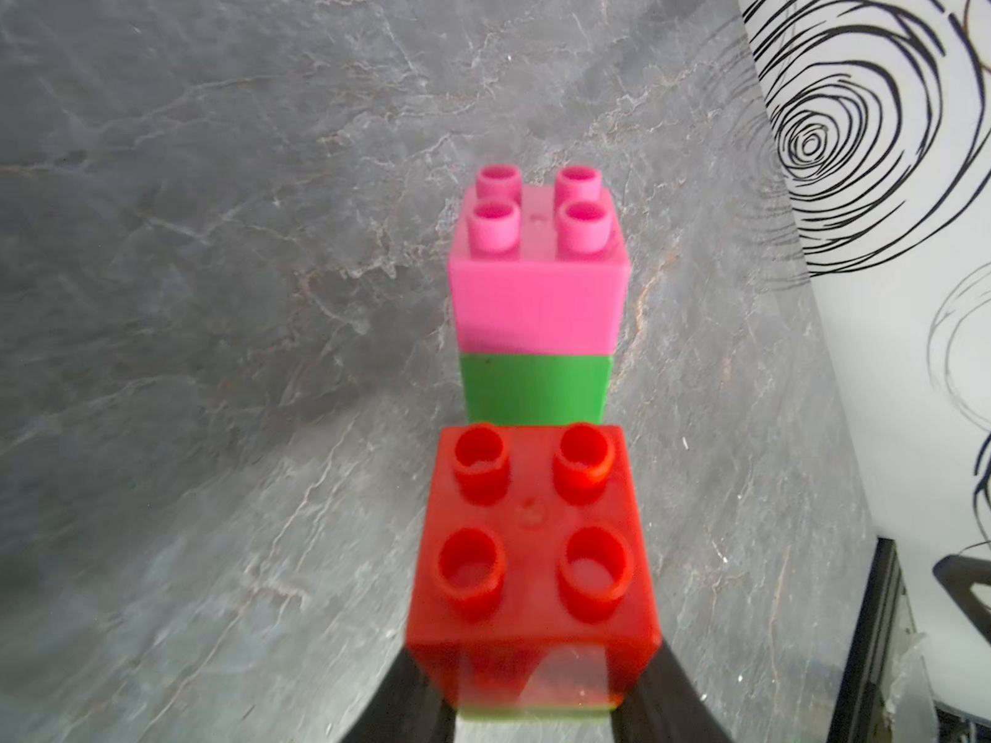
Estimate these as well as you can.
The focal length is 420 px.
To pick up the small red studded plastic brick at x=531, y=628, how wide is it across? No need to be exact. ~3cm.
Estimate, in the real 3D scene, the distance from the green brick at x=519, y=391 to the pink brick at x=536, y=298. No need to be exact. ~2cm.
